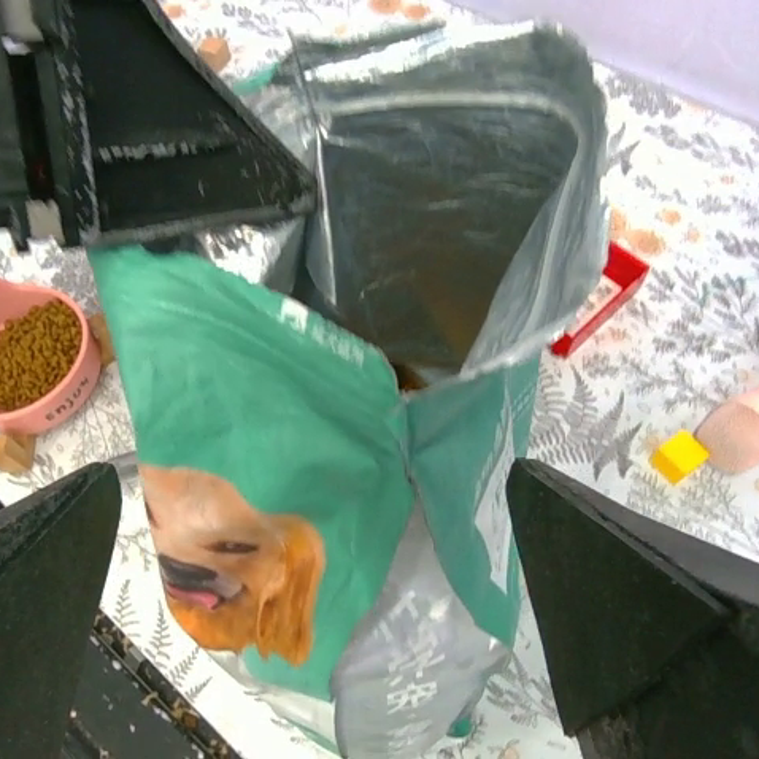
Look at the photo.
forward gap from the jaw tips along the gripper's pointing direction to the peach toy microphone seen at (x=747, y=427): 0.199 metres
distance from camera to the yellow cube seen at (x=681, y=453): 0.483 metres
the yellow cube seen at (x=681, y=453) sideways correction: Right by 0.259 metres
